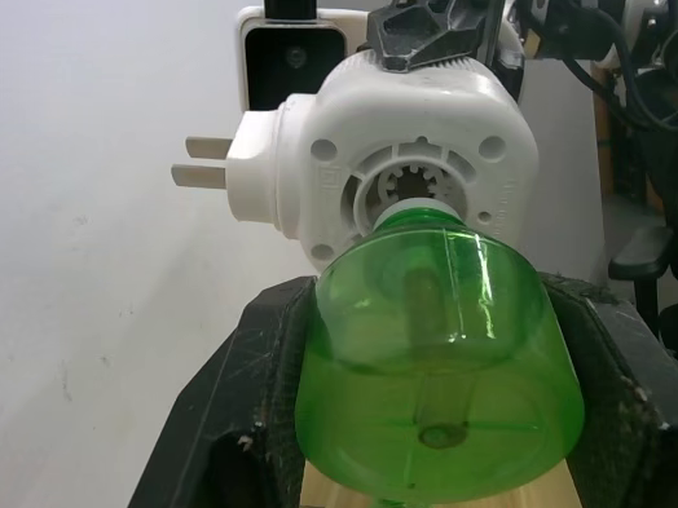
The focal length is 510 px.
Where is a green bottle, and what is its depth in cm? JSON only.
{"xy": [439, 397], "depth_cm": 7.1}
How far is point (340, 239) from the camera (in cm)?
12.2
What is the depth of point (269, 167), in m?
0.12
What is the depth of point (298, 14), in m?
0.19
